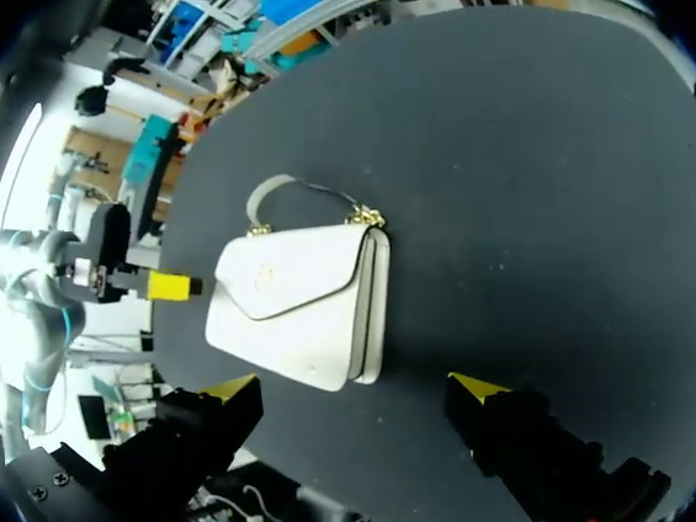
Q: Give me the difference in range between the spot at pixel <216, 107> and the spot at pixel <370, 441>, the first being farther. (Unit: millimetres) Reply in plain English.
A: Just about 2423 mm.
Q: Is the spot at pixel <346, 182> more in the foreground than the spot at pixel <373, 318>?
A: no
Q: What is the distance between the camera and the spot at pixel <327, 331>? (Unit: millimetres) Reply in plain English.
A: It's roughly 187 mm from the lens.
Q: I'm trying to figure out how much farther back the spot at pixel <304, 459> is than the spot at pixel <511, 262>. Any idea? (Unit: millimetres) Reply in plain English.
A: Around 62 mm deeper.
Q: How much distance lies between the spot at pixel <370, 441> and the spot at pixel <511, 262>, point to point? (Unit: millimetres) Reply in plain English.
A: Estimated: 201 mm.
